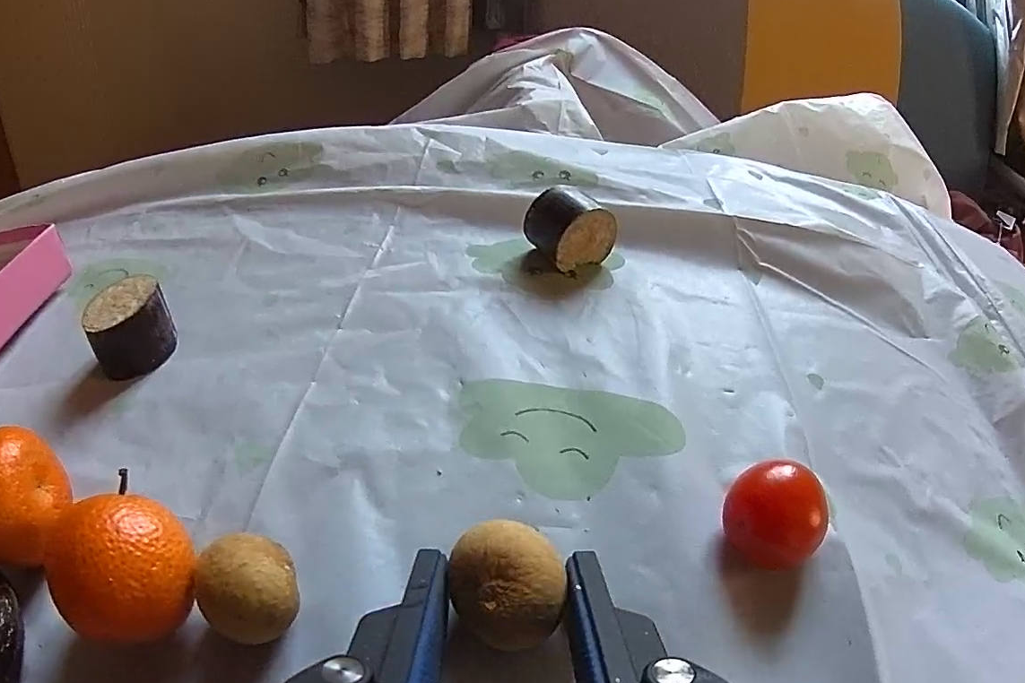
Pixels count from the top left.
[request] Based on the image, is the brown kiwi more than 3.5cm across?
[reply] No
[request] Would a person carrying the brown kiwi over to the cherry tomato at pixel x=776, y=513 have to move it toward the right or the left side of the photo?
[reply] Right
